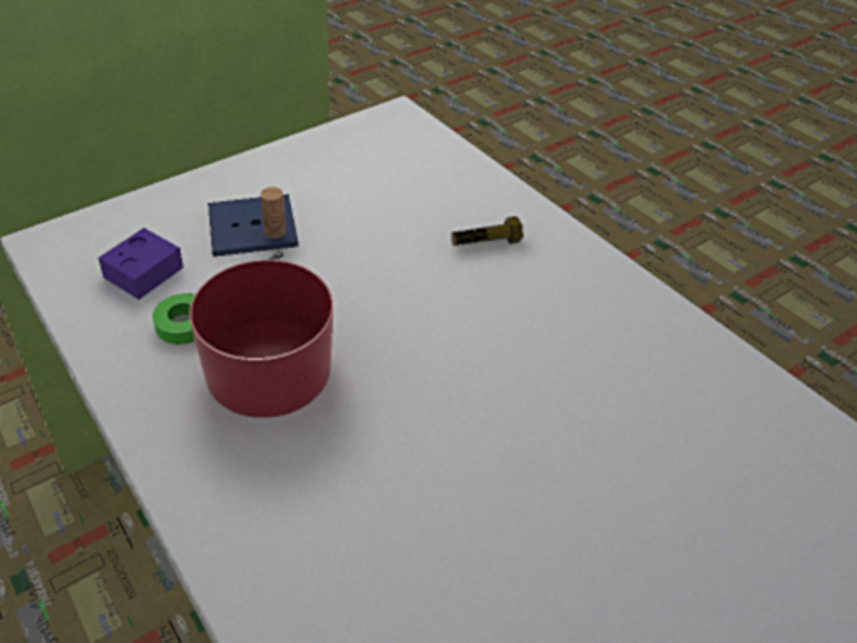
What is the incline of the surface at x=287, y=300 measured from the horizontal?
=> 87 deg
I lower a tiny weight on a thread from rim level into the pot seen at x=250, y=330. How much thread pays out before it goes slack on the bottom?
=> 0.088 m
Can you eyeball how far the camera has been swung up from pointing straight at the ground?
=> 45 deg
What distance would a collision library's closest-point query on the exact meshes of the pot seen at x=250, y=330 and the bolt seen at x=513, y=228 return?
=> 0.226 m
